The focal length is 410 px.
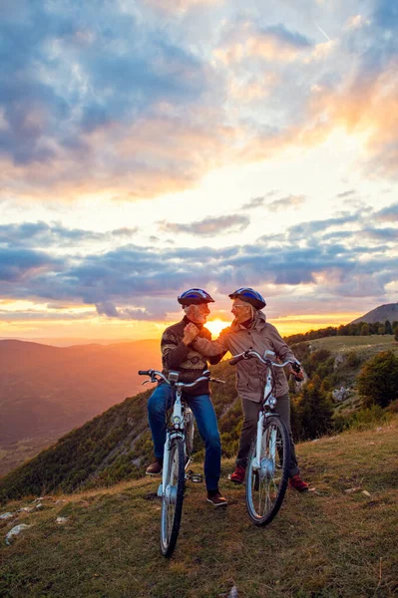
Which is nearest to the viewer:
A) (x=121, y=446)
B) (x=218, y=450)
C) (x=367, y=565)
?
(x=367, y=565)

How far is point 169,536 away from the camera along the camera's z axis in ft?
15.5

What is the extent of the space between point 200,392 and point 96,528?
241 centimetres

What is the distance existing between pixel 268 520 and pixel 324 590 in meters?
1.44

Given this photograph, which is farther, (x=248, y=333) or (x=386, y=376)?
(x=386, y=376)

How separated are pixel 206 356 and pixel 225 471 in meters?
2.91

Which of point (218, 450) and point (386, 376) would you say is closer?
point (218, 450)

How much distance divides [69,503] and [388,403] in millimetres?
19695

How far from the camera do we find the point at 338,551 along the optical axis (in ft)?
13.1

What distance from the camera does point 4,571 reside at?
495 centimetres

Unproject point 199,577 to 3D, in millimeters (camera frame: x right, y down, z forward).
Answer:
(10, 2769, 4105)

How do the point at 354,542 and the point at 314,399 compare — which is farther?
the point at 314,399

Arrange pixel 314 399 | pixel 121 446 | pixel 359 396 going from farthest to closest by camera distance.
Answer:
1. pixel 121 446
2. pixel 359 396
3. pixel 314 399

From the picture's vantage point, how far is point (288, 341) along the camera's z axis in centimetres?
7775

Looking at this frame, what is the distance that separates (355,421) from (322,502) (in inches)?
465

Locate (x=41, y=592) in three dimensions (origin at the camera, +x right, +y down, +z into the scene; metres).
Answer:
(-1.69, 3.15, 4.43)

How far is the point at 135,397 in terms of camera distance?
7169 centimetres

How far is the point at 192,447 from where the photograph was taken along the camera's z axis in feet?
21.1

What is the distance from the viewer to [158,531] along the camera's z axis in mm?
5332

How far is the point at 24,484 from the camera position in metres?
50.3

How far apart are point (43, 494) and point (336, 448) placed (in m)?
6.48

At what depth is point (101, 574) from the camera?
14.7ft

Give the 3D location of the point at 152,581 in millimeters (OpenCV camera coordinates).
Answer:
(-474, 2860, 4180)
